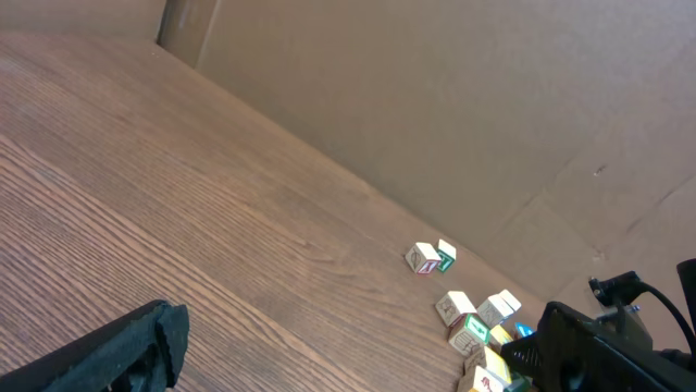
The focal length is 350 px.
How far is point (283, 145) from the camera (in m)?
0.582
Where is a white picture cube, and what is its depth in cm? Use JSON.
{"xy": [494, 310], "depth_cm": 45.0}
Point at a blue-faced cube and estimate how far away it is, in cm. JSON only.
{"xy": [446, 249], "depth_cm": 50.6}
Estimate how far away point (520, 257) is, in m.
0.615
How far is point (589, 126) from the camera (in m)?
0.518
